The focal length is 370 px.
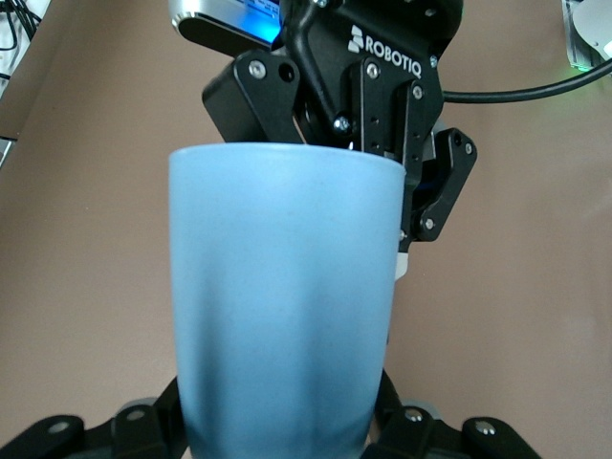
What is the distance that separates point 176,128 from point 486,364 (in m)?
0.555

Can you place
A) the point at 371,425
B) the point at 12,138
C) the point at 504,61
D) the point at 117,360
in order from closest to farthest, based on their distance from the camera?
the point at 371,425, the point at 117,360, the point at 12,138, the point at 504,61

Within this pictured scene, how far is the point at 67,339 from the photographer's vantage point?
17.43 inches

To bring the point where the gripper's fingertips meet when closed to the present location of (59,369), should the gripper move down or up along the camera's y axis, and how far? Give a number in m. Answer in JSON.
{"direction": "down", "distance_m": 0.097}

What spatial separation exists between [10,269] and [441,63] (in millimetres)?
723

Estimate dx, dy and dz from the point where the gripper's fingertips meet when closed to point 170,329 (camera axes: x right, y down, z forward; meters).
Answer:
(-0.163, 0.058, 0.299)

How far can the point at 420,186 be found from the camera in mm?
190

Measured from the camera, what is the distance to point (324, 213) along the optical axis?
8.9 cm

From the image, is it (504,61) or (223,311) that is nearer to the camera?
(223,311)

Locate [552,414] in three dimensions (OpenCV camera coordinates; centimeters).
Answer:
(32.4, 24.1, 49.0)

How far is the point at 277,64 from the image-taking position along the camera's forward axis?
5.10 inches

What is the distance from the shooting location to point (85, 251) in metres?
0.478

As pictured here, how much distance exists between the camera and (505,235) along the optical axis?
1.852 ft

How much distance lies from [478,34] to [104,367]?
0.809 meters

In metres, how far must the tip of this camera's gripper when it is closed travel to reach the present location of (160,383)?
0.345

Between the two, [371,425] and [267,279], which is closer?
[267,279]

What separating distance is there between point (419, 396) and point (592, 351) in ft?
0.883

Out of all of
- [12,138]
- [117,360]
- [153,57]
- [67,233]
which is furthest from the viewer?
[153,57]

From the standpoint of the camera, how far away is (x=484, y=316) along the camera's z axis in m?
0.521

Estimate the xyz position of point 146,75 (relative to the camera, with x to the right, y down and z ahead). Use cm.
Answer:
(-25.3, -24.8, 57.4)

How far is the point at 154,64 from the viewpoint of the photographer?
0.582m

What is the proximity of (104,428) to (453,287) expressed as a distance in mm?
497

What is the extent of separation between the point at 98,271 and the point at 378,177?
18.87 inches

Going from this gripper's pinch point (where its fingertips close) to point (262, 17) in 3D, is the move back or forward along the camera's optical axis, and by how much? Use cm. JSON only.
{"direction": "forward", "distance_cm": 2.7}

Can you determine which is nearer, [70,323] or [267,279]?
[267,279]

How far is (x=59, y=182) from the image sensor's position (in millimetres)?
502

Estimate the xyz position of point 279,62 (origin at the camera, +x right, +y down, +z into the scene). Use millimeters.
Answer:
(-10, -60, 130)
